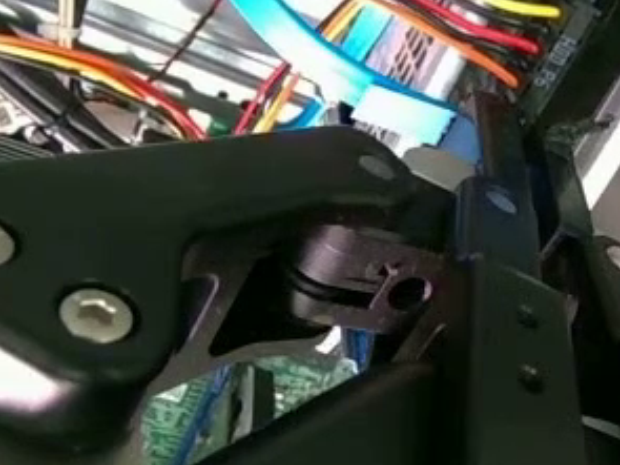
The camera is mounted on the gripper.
**Straight-line distance, the spot at pixel [230, 203] to the blue carrier @ [410, 116]?
A: 150 millimeters
B: 72 millimeters**
B

**the spot at pixel [295, 163] or the blue carrier @ [410, 116] nearer to camera
A: the spot at pixel [295, 163]
B: the blue carrier @ [410, 116]**
A

**How far is the spot at pixel [230, 203] from me, looking through this camera?
A: 94 millimeters
B: 59 millimeters**
A

**What is the range offset of the spot at pixel [616, 224] behind the spot at pixel [541, 440]?
A: 194 millimeters
B: 123 millimeters**
A

